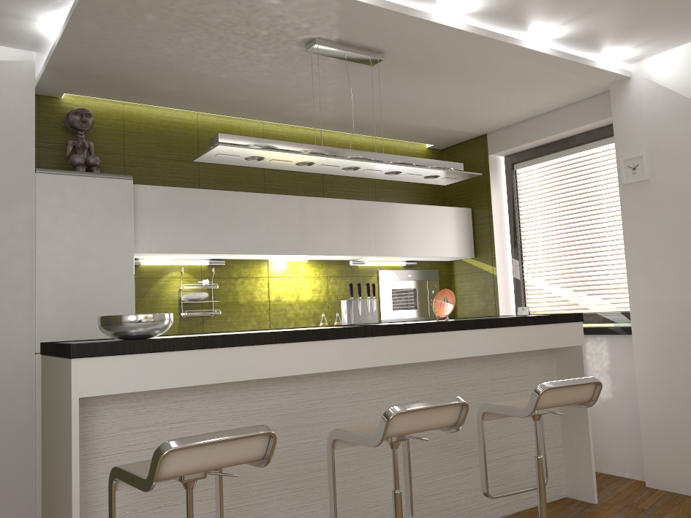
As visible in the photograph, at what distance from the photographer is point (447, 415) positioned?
2.51 metres

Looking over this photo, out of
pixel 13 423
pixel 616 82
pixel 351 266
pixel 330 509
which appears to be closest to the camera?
pixel 330 509

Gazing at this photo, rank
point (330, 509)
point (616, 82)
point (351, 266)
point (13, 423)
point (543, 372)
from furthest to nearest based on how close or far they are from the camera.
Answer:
point (351, 266) > point (616, 82) > point (543, 372) > point (13, 423) > point (330, 509)

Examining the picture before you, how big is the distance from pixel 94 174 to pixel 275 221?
1.26 metres

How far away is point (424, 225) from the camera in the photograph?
531 centimetres

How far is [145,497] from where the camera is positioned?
264cm

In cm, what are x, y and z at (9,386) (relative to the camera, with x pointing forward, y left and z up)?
(342, 177, -67)

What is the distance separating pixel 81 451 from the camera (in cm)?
253

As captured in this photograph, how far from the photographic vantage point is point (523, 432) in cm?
389

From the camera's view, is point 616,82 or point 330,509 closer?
point 330,509

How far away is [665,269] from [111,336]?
330cm

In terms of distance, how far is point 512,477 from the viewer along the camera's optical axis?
12.5 ft

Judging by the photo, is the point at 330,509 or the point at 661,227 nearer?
the point at 330,509

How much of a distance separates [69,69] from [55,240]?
99 centimetres

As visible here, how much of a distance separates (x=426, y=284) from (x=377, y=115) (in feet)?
5.29

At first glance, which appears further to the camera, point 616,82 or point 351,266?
point 351,266

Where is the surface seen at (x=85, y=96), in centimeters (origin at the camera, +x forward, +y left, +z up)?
(414, 167, 104)

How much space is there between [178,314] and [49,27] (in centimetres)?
196

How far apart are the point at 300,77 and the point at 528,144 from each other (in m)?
2.11

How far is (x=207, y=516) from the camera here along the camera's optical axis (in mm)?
2776

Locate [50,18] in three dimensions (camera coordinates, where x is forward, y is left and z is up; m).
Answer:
(3.26, 1.49, 1.22)

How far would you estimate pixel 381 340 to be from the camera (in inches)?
123

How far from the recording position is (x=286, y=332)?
284cm
